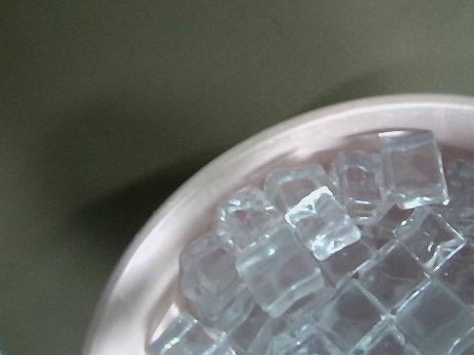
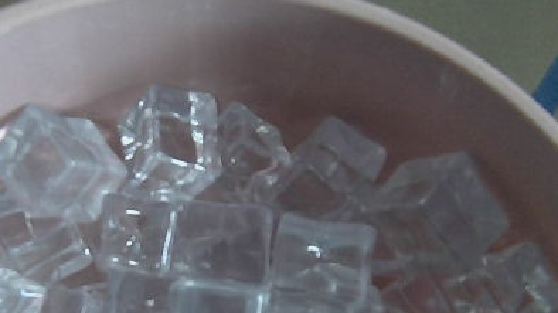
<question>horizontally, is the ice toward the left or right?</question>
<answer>Left.</answer>
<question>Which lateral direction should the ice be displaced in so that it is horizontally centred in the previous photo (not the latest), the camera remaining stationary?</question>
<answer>Left.</answer>
